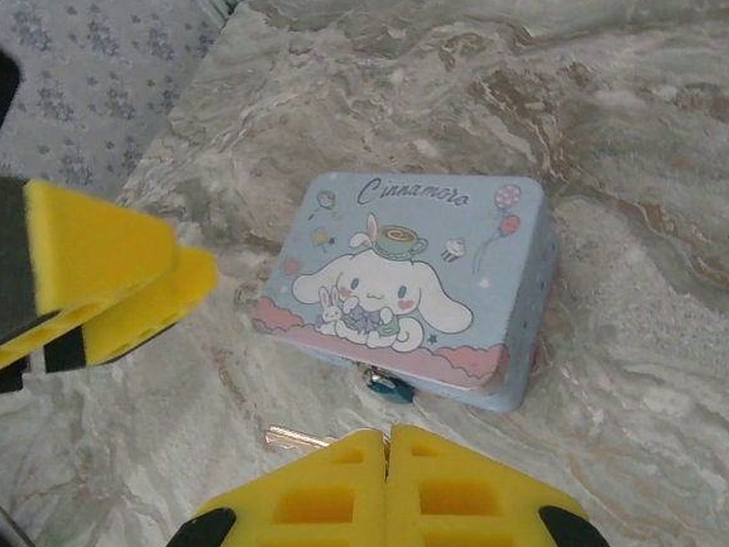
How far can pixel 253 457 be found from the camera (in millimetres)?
382

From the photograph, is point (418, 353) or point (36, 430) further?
point (36, 430)

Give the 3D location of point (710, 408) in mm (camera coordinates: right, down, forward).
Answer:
(186, 72, 256)

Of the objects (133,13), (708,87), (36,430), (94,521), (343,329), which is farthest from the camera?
(133,13)

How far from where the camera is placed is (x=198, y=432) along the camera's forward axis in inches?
16.50

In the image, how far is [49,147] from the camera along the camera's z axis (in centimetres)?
65.5

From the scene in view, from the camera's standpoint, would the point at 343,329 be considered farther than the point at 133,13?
No

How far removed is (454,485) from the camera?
71 mm

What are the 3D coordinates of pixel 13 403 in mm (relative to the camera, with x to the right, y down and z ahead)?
(-396, 147, 567)

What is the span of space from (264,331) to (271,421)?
96mm

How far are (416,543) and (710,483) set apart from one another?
26.2cm

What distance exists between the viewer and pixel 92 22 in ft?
2.190

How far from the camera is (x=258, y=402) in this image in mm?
403

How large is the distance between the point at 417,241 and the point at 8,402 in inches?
21.37

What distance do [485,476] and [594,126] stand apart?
1.184ft

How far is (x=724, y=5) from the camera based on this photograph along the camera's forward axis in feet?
1.162

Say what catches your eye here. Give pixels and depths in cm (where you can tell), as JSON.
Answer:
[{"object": "tin", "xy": [404, 282], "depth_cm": 29.5}, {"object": "key", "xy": [291, 438]}]

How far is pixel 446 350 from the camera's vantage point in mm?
264
